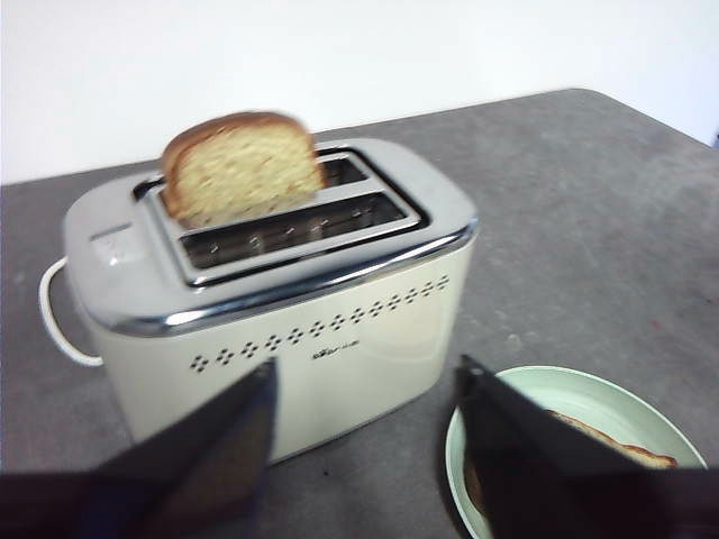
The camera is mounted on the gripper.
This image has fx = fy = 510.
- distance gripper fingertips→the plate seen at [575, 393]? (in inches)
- 14.5 inches.
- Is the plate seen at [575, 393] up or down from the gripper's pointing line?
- Down.
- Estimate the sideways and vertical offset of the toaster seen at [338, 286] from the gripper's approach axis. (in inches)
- Left by 0.6 inches and down by 1.4 inches.
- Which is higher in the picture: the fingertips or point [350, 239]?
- Point [350, 239].
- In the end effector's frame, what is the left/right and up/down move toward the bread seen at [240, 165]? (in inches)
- Left by 3.2 inches and up by 0.8 inches.
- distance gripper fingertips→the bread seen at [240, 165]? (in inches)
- 9.0 inches.
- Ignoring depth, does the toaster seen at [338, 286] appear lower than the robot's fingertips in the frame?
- No.
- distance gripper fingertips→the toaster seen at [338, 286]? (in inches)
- 6.0 inches.
